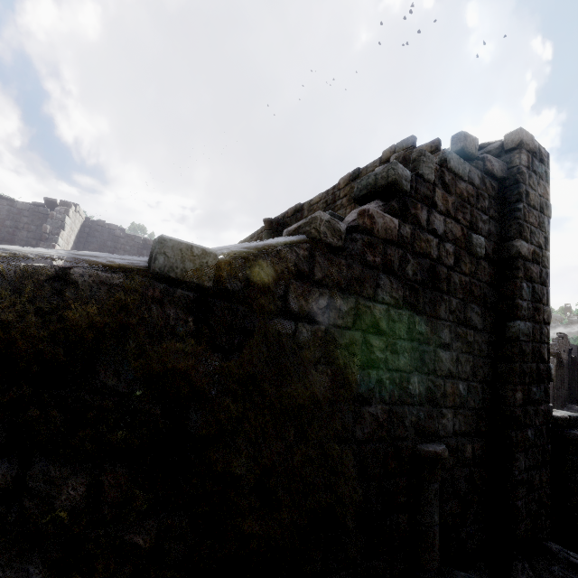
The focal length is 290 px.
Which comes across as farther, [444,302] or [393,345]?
[444,302]

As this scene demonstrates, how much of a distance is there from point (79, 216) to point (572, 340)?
266 feet

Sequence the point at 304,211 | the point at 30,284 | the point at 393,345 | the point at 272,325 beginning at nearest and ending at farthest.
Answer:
the point at 30,284 < the point at 272,325 < the point at 393,345 < the point at 304,211

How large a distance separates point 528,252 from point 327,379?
183 inches

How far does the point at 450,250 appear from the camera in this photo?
457 centimetres

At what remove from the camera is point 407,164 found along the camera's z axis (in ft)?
16.3

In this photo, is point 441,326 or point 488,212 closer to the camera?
point 441,326

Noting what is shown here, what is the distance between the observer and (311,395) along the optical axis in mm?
3018

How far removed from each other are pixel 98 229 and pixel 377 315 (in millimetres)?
20875

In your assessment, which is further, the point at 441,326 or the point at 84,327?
the point at 441,326

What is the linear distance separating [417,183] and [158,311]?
396cm

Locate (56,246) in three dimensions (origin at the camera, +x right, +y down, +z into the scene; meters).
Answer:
(-10.89, -2.01, 13.53)

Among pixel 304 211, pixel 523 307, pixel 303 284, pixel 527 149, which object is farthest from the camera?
pixel 304 211

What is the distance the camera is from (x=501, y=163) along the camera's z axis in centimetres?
545

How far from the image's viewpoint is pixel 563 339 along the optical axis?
100 feet

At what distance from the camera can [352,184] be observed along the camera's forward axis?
990 centimetres

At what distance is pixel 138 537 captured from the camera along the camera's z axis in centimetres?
214

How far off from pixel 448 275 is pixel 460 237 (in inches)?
29.3

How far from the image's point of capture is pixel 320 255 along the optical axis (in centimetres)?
329

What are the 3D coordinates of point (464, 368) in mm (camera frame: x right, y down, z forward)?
(2754, 1239, 4531)

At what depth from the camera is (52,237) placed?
13.7 m

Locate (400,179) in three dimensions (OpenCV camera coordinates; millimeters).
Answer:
(1551, -1526, 4020)

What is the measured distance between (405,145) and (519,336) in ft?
19.2
